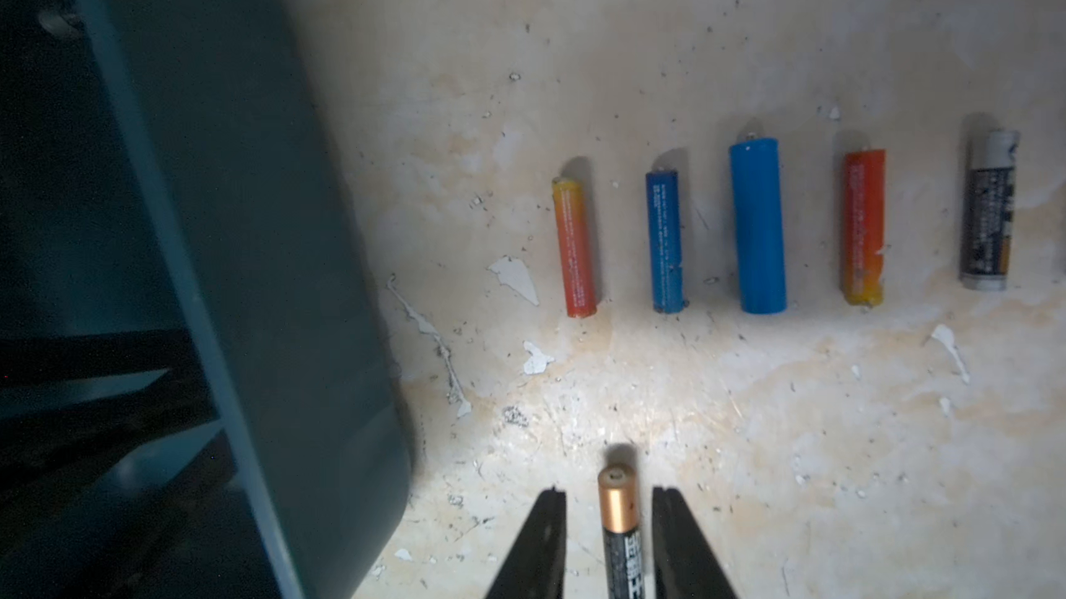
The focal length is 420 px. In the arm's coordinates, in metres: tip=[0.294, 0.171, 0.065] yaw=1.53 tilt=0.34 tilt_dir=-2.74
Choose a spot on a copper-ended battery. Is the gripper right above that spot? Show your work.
Copper-ended battery: pixel (622, 547)
Where the gripper would land: (615, 402)
Error right in the image ≈ 0.004 m
Error up in the image ≈ -0.045 m
Image right, in the arm's axes = (cos(yaw), sin(yaw)) = (cos(1.53), sin(1.53)) = (0.041, 0.999)
Image up, in the arm's axes = (-sin(yaw), cos(yaw)) = (-0.999, 0.041)
Move = error right × image right + error up × image up = 0.004 × (0.041, 0.999) + (-0.045) × (-0.999, 0.041) = (0.045, 0.002) m
Goal = tip + move = (0.294, 0.171) + (0.045, 0.002) = (0.339, 0.173) m
Distance to move = √(0.045² + 0.002²) = 0.045 m
Lined up (within 0.02 m)? 0.045 ≥ 0.02, so no
